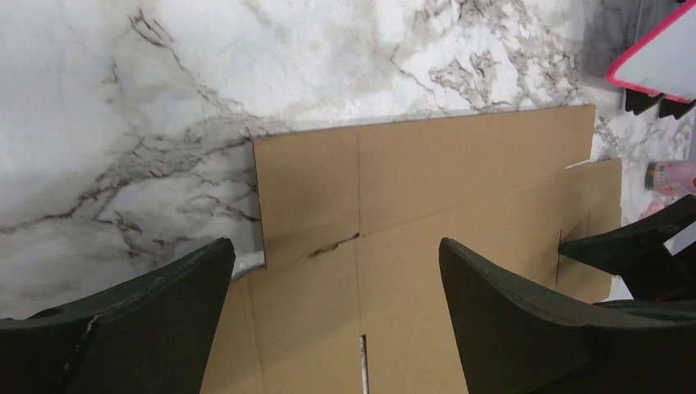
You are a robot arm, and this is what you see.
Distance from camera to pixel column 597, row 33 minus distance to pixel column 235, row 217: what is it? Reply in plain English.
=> Approximately 7.3 inches.
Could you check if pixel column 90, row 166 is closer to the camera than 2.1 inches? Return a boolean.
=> False
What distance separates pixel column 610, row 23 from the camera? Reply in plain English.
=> I'd say 13.9 inches.
